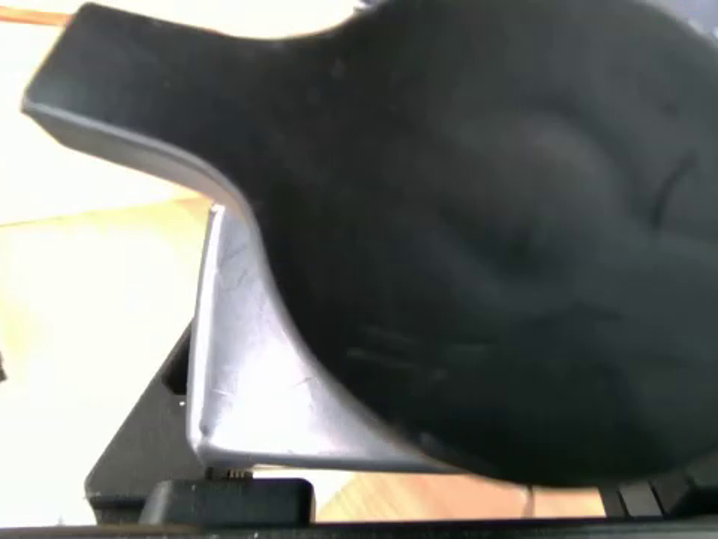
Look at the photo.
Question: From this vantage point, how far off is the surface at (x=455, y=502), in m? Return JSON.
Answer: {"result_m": 0.466}

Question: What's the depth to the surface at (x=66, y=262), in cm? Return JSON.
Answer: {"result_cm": 61.8}

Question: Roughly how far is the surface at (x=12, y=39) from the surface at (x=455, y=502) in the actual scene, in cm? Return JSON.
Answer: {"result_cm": 68.1}

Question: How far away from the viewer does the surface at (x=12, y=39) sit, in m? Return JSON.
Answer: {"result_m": 0.536}

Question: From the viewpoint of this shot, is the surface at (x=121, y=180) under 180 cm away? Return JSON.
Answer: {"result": true}

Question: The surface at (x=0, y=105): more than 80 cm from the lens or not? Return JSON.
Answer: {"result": false}

